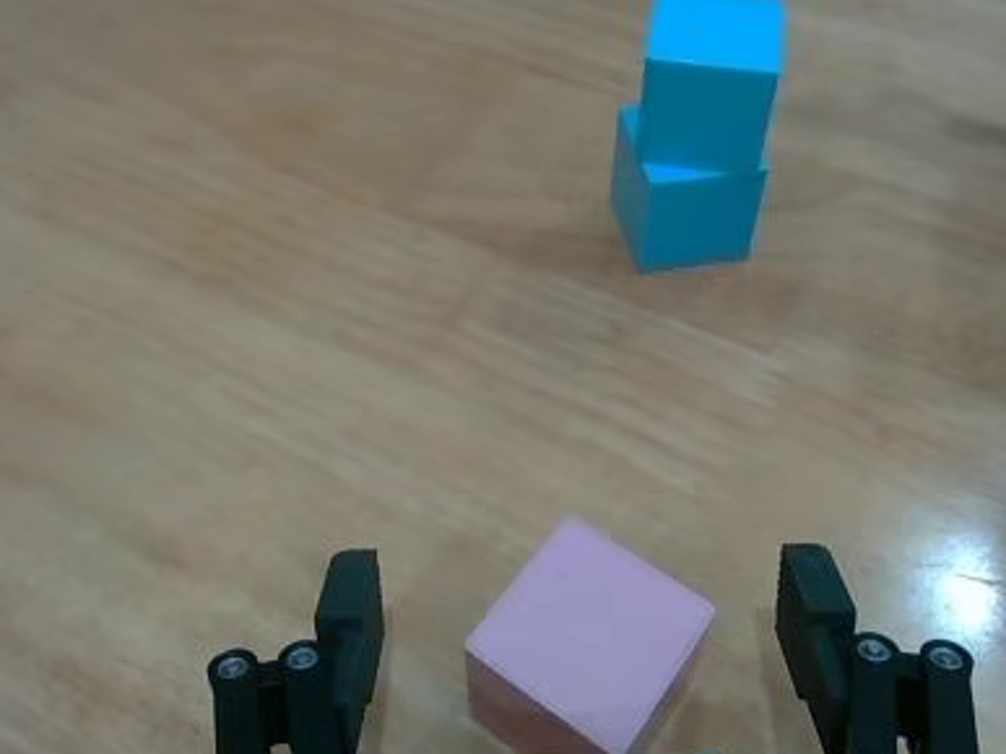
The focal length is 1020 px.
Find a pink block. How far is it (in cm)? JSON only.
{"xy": [588, 643], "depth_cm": 16.3}
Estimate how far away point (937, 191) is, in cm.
28.3
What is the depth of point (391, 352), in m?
0.243
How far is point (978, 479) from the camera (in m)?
0.220
